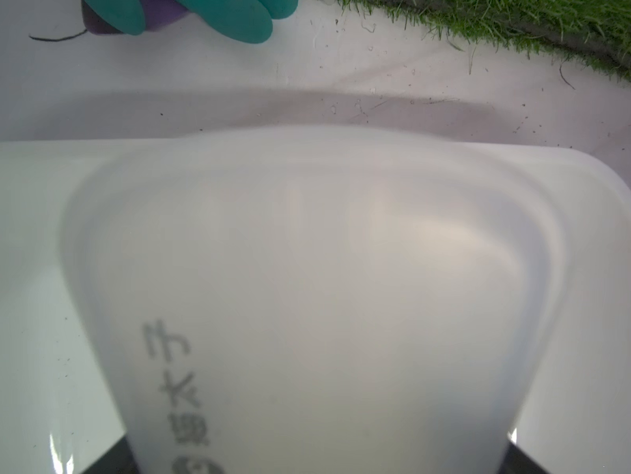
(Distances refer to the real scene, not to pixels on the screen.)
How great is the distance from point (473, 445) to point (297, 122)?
186 millimetres

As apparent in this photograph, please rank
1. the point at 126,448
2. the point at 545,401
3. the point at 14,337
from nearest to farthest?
the point at 126,448 → the point at 14,337 → the point at 545,401

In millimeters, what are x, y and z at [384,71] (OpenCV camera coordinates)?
(52, -117, 198)

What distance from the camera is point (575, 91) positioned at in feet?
0.699

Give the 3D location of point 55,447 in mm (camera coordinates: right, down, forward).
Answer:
(-167, 126, 173)

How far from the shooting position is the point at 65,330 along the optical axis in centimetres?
17.3

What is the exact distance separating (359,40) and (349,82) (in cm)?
3.1

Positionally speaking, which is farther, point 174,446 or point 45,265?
point 45,265

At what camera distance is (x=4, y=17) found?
0.577 ft

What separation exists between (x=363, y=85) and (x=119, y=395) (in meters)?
0.213

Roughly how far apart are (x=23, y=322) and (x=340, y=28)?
0.935 feet

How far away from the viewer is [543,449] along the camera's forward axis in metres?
0.205

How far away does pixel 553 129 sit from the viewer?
0.211 meters

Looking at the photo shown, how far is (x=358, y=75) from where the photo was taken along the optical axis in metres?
0.197

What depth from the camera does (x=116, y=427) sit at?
0.581 ft

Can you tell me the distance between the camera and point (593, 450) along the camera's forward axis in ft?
0.686

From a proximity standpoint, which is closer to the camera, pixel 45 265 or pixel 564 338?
pixel 45 265

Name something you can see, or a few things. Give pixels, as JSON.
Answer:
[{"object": "held case", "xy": [315, 287]}]
